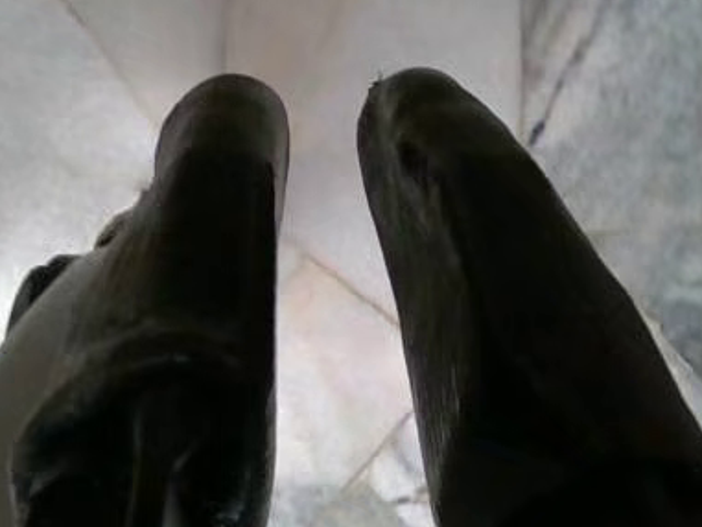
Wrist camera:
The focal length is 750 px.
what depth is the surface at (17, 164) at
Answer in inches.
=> About 23.2 in.
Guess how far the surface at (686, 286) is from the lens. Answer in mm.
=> About 711 mm.
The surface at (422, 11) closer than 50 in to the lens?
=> Yep.
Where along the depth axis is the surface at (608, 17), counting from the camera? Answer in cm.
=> About 64.0 cm.
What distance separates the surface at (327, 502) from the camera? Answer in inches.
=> About 28.4 in.
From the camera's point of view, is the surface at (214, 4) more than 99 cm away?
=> Nope.
